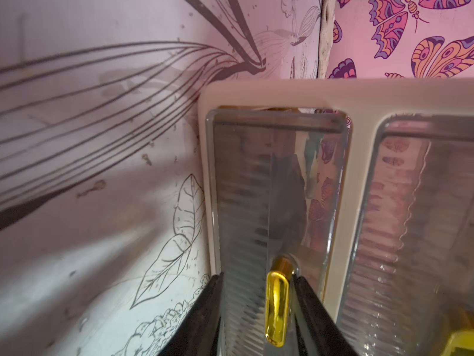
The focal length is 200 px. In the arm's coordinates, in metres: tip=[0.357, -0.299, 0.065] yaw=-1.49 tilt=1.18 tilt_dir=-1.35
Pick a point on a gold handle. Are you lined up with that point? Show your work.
Gold handle: at (276, 307)
Going straight down, the gripper lands at: (173, 256)
Error right in the image ≈ 0.009 m
Error up in the image ≈ -0.019 m
Image right, in the arm's axes = (cos(yaw), sin(yaw)) = (cos(-1.49), sin(-1.49)) = (0.081, -0.997)
Image up, in the arm's axes = (-sin(yaw), cos(yaw)) = (0.997, 0.081)
Move = error right × image right + error up × image up = 0.009 × (0.081, -0.997) + (-0.019) × (0.997, 0.081) = (-0.018, -0.011) m
Goal = tip + move = (0.357, -0.299) + (-0.018, -0.011) = (0.339, -0.310) m
Distance to move = √((-0.018)² + (-0.011)²) = 0.021 m
Lined up (within 0.02 m)? 0.021 ≥ 0.02, so no
